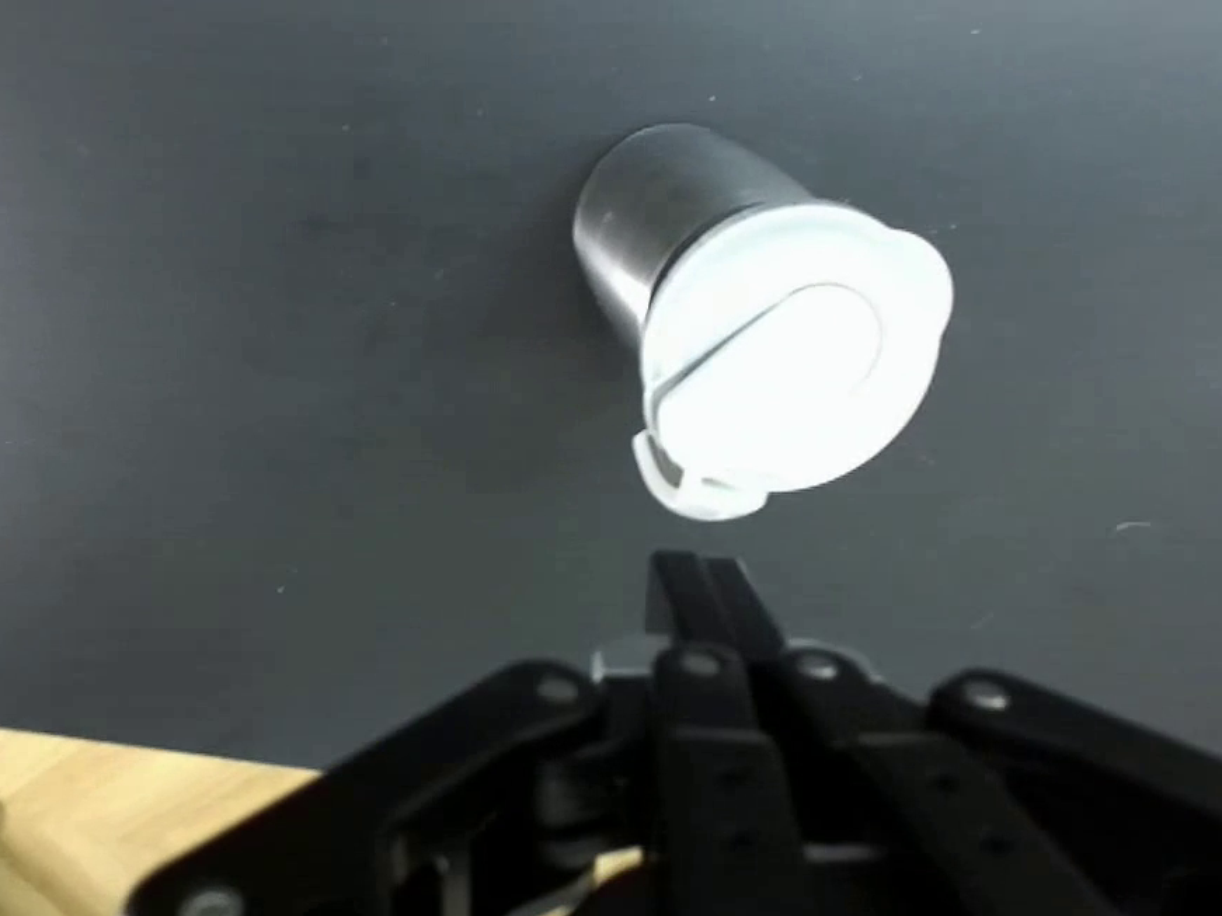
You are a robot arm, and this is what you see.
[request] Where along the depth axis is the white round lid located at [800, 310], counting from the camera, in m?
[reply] 0.293
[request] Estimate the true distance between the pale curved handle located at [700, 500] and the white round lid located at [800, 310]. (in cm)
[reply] 7.9
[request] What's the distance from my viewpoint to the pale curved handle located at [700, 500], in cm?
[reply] 34.8
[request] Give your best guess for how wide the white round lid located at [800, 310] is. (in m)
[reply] 0.086
